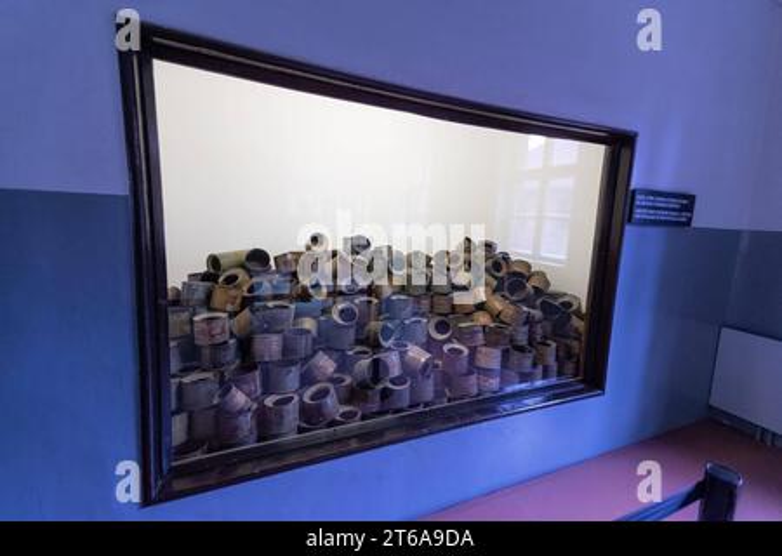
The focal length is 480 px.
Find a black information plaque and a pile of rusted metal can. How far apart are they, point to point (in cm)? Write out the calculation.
Black information plaque: pixel (661, 207), depth ≈ 283.7 cm
Pile of rusted metal can: pixel (357, 337), depth ≈ 275.6 cm
Difference across the image ≈ 192.7 cm
Depth difference = 283.7 - 275.6 = 8.1 cm
Total distance = √(difference across the image² + depth difference²) = √(192.7² + 8.1²) = 192.9 cm
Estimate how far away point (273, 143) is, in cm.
360.8
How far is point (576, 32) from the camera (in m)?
2.41
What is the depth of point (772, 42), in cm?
315.8
